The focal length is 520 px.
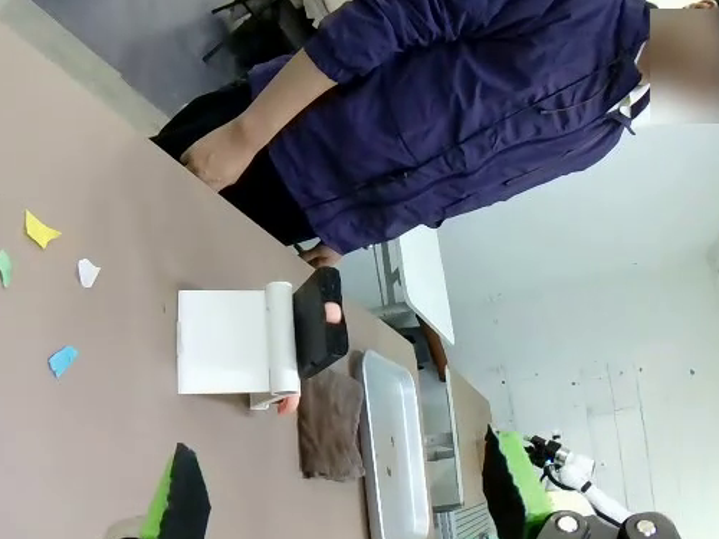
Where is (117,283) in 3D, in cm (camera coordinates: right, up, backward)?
(-20.5, -0.9, -40.7)

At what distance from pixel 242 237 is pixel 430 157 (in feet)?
1.020

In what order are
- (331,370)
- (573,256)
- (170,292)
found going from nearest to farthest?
1. (170,292)
2. (331,370)
3. (573,256)

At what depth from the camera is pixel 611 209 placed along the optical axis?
3.059 metres

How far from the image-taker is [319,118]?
0.746m

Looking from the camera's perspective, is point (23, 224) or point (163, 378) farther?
point (163, 378)

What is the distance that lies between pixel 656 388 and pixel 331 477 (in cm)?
359.6

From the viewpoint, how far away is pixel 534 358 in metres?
3.888

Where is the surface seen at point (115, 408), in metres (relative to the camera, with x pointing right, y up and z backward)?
(-0.194, -0.108, -0.371)

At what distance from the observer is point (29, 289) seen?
1.048 feet

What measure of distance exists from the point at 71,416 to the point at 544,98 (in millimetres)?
694

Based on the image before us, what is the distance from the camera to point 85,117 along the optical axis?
0.408 m

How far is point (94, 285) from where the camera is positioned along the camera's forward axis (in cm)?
38.1

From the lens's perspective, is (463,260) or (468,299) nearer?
(463,260)

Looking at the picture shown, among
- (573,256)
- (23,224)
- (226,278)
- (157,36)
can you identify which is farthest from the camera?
(573,256)

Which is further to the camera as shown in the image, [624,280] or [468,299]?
[468,299]

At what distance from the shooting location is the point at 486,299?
13.912 feet

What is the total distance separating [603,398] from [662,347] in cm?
62.1

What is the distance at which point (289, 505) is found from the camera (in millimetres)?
570

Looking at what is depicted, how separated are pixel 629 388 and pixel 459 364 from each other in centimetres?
139.0

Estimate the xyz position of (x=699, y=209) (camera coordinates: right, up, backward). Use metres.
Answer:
(2.269, 0.454, -2.957)

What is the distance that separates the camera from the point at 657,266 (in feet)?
12.158

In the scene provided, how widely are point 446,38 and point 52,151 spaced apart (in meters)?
0.520
